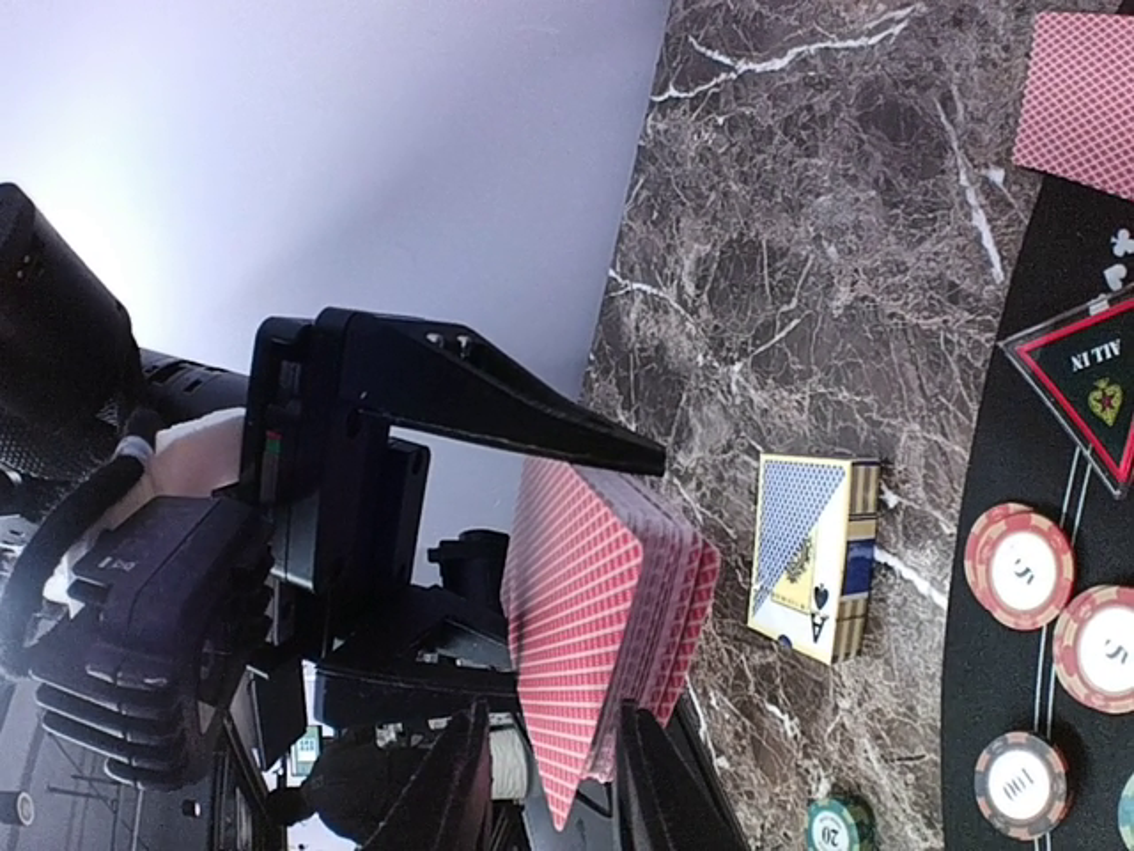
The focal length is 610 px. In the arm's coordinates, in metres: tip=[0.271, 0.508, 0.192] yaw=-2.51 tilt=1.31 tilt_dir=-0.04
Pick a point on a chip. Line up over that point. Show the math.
Chip: at (1017, 554)
Spot straight below the gripper: (552, 735)
Offset right in the picture ≈ -0.010 m (measured parallel to the ground, though from here the point appears right of the landing spot)
Offset up in the picture ≈ 0.021 m
Picture right, in the arm's axes = (cos(yaw), sin(yaw)) = (cos(-2.51), sin(-2.51)) = (-0.807, -0.590)
Picture up, in the arm's axes = (-sin(yaw), cos(yaw)) = (0.590, -0.807)
Move = offset right × picture right + offset up × picture up = -0.010 × (-0.807, -0.590) + 0.021 × (0.590, -0.807) = (0.020, -0.011) m
Target = tip + move = (0.271, 0.508) + (0.020, -0.011) = (0.291, 0.497) m
Distance to move = √(0.020² + (-0.011)²) = 0.023 m
Already lined up (within 0.02 m)? 0.023 ≥ 0.02, so no
